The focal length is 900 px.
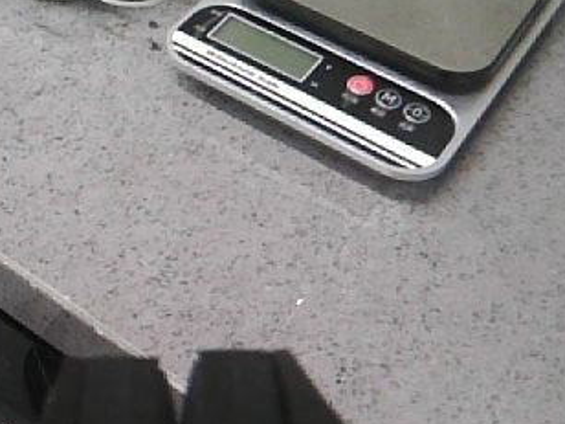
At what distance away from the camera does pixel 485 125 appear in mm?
458

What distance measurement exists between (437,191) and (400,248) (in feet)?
0.129

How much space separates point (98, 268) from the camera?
373 mm

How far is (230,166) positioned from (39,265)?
10.2 cm

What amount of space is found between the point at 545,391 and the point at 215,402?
11.59 inches

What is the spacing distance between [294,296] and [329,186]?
0.063m

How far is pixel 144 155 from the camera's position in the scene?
41.6cm

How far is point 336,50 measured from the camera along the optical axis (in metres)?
0.445

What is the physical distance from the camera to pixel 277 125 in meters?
0.439

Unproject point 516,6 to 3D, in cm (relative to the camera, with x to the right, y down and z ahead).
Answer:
(11.3, -10.1, 46.1)

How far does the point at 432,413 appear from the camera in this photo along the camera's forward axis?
0.357m

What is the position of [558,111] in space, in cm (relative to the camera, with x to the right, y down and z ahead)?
(13.5, -5.1, 47.2)

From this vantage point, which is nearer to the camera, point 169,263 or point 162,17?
point 169,263

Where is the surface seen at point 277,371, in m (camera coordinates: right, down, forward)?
(-0.001, 0.019, 0.108)

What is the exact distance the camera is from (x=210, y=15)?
17.76 inches

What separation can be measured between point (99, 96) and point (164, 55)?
0.045 meters

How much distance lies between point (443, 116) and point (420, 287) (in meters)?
0.084

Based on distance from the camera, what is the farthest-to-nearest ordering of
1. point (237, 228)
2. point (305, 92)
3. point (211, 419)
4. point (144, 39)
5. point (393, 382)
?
point (144, 39) > point (305, 92) > point (237, 228) > point (393, 382) > point (211, 419)

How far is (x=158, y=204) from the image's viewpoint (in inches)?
15.69

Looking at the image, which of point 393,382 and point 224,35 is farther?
point 224,35

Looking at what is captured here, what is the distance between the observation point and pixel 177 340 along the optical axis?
1.174 feet

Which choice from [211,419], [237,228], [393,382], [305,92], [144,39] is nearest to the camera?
[211,419]

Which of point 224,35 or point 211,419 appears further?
point 224,35
